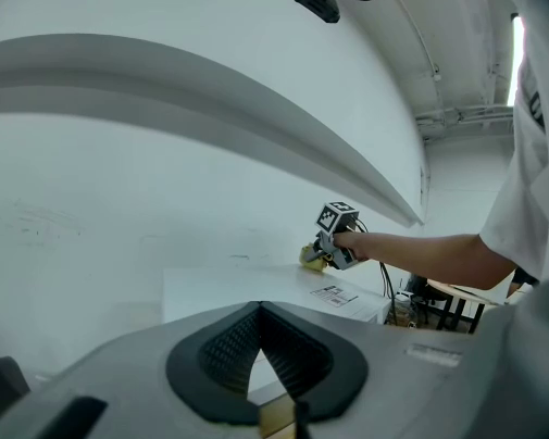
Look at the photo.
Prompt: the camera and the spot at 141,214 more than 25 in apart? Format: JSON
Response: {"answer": false}

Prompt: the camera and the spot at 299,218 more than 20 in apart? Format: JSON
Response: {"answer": true}

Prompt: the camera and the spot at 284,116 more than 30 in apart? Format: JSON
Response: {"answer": false}

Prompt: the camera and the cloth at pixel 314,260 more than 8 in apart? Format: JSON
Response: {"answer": true}

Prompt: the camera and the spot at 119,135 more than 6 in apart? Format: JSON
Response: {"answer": true}

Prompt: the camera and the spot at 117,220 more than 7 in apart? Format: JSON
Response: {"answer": true}

